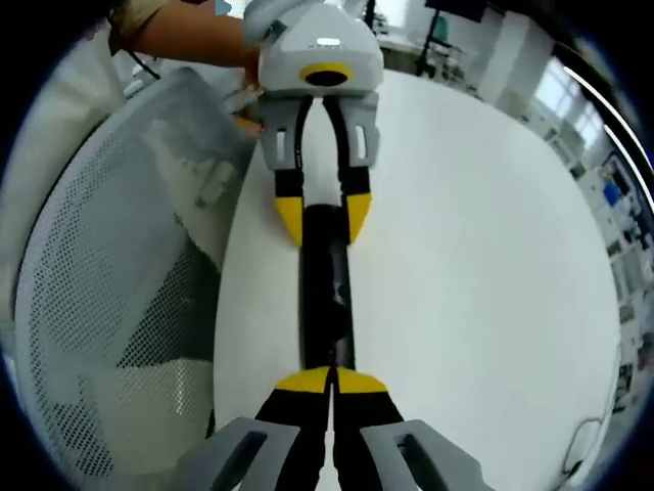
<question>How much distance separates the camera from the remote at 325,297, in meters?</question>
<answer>0.170 m.</answer>
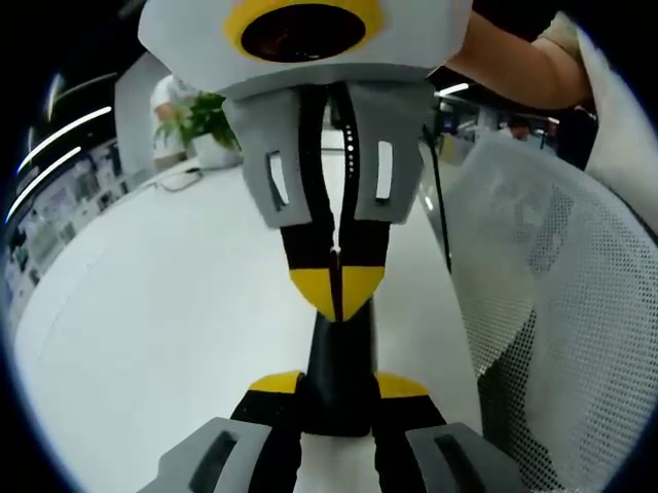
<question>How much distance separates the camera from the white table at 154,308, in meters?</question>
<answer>0.161 m.</answer>
